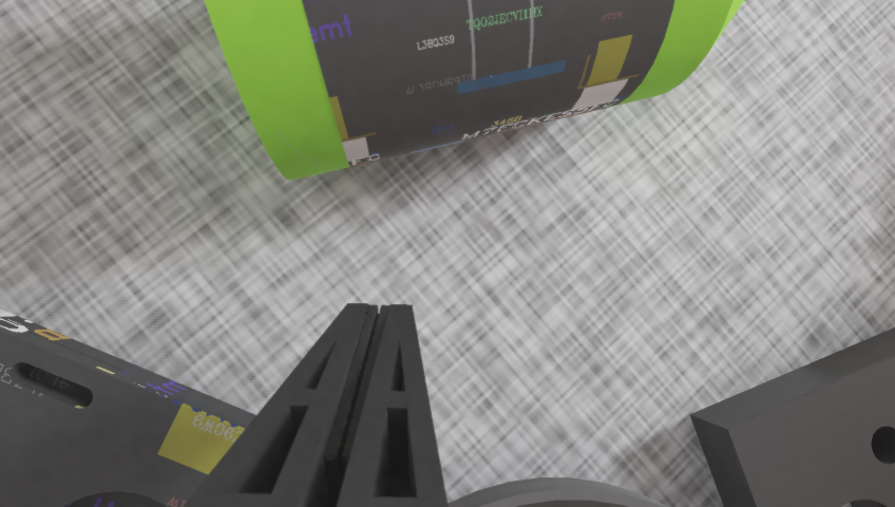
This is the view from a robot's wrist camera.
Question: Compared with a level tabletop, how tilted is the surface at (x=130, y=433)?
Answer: 0 deg

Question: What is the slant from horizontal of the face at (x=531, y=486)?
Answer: 84 deg

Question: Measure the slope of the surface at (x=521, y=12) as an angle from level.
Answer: 44 deg

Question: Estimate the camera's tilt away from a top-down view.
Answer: 9 deg

